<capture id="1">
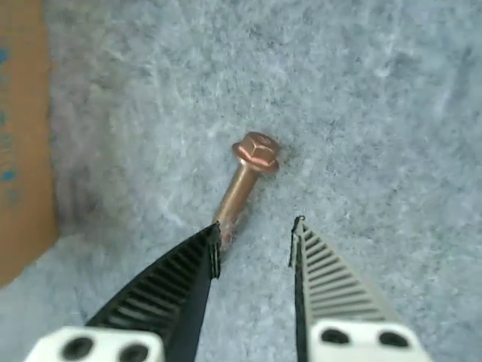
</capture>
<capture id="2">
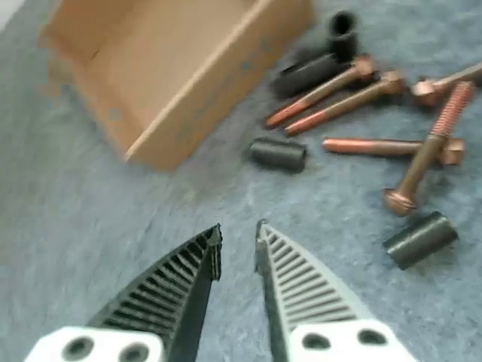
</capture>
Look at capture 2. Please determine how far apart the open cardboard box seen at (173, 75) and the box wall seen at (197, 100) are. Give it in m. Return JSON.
{"answer_m": 0.074}
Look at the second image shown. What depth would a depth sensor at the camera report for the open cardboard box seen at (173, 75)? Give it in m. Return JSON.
{"answer_m": 0.272}
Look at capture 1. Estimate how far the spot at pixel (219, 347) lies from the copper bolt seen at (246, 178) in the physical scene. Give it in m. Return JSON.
{"answer_m": 0.101}
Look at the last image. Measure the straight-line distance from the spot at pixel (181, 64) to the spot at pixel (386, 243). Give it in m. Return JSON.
{"answer_m": 0.198}
